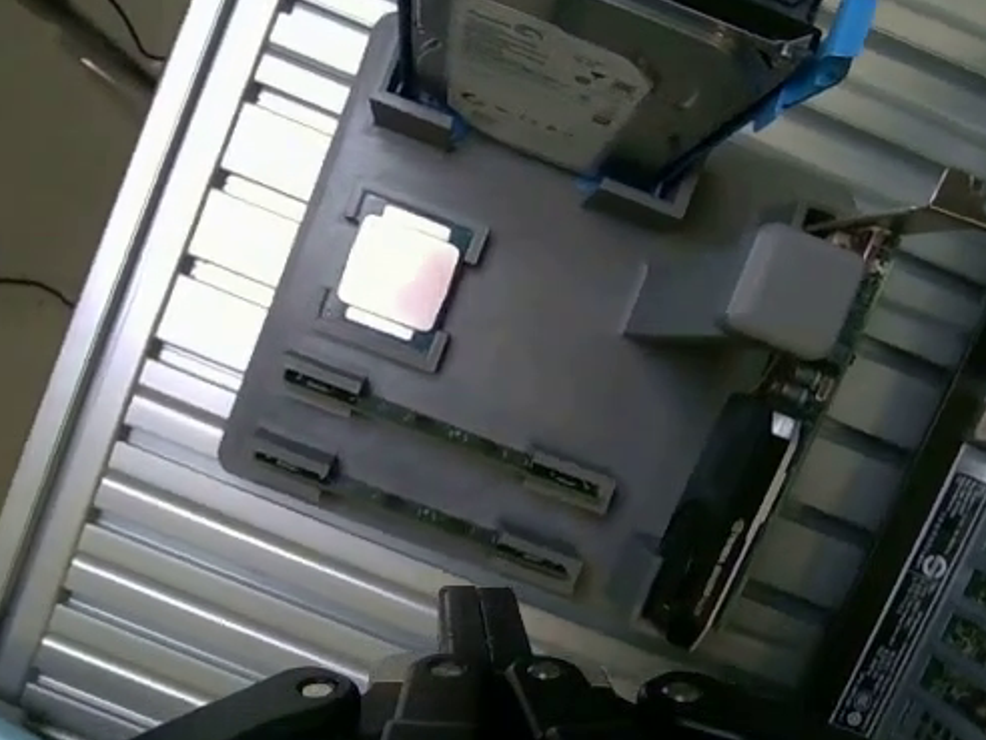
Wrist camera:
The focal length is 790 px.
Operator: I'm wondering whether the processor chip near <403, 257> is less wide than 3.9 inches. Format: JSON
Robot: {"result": true}
